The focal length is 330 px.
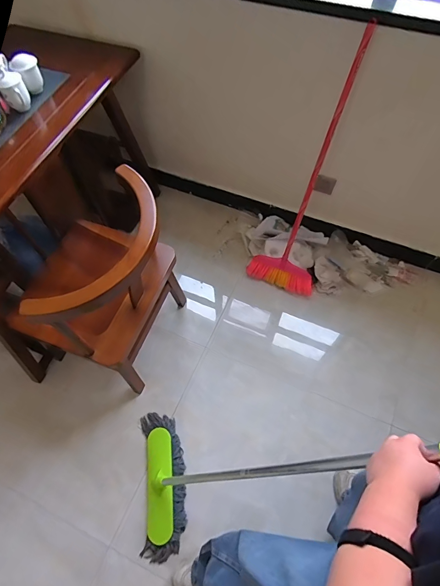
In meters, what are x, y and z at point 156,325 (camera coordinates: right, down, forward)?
(-0.271, 0.142, 1.400)

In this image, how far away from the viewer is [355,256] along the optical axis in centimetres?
156.7

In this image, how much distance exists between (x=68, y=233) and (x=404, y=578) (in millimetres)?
1274

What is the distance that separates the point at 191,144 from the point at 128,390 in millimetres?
1125

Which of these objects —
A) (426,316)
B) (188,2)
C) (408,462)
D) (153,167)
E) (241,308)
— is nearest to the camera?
(408,462)

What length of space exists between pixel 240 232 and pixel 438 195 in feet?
2.617

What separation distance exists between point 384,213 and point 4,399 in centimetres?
177.9

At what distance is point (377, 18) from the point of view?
916 mm

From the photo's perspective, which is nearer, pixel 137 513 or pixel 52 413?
pixel 137 513

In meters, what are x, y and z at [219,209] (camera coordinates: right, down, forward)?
(-0.004, -0.416, 1.706)

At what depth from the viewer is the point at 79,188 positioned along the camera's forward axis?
131.7cm

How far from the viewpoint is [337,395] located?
1.266 m

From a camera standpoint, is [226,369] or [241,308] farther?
[241,308]

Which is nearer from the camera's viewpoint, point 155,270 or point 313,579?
point 313,579

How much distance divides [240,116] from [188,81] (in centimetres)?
23.8

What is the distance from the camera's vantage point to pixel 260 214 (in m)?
1.680

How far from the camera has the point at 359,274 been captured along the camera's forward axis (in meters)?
1.509

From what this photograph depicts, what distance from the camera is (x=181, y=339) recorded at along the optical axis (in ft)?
4.613

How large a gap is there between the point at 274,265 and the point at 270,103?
0.612m

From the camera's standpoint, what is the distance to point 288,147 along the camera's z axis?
1.395 m

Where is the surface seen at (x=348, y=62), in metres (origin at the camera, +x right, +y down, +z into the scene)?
(0.379, -0.683, 1.043)

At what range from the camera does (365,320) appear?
142.4 centimetres

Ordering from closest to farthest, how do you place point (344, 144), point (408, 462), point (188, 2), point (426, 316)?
1. point (408, 462)
2. point (188, 2)
3. point (344, 144)
4. point (426, 316)
